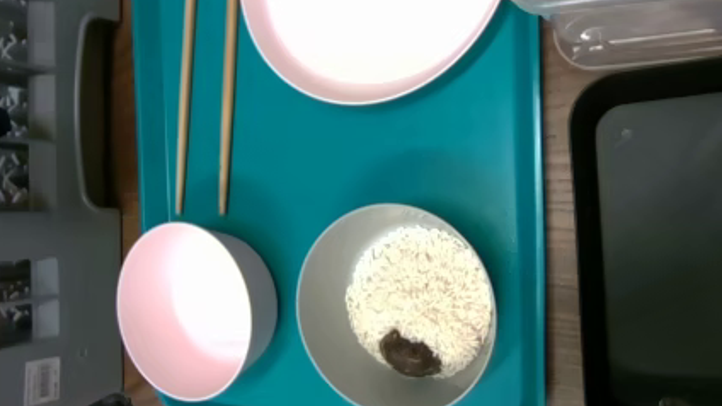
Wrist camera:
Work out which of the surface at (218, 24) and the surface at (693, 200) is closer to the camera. the surface at (693, 200)
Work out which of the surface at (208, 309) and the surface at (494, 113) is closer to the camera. the surface at (494, 113)
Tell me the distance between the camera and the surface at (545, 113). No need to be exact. approx. 0.31 m
